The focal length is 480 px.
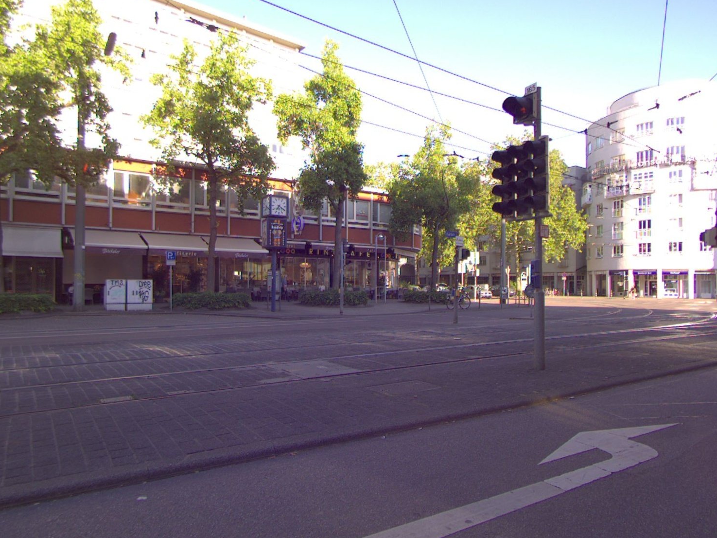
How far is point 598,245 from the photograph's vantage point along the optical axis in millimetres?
66496

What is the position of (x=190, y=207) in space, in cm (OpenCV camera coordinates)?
(-998, -349, 2783)

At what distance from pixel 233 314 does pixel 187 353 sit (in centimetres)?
1223

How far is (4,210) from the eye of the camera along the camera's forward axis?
22.3m

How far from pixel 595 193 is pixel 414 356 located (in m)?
67.3

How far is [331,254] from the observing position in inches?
1153

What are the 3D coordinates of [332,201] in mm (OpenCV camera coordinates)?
(-1603, -3916, 29054)

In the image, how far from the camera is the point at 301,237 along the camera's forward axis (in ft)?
108

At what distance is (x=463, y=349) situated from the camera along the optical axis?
9.50 m

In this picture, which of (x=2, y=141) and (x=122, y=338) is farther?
(x=2, y=141)

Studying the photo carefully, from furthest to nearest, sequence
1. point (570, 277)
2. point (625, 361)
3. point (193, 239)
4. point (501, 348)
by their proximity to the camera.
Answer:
1. point (570, 277)
2. point (193, 239)
3. point (501, 348)
4. point (625, 361)

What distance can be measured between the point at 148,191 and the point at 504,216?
935 inches

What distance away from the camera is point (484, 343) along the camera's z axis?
10443mm

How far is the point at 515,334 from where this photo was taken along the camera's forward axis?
12.2 meters

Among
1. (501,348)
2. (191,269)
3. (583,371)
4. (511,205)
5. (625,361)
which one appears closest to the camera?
(583,371)

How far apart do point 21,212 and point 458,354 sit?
2348cm

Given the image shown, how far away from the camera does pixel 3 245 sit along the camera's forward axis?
2150cm

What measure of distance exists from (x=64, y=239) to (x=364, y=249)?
20923 mm

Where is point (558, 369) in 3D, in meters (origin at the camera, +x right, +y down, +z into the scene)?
(2.97, 1.46, 7.36)

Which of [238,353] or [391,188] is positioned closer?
[238,353]

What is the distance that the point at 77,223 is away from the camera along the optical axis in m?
20.7

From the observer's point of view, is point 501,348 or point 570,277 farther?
point 570,277

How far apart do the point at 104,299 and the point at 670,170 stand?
68.7 meters
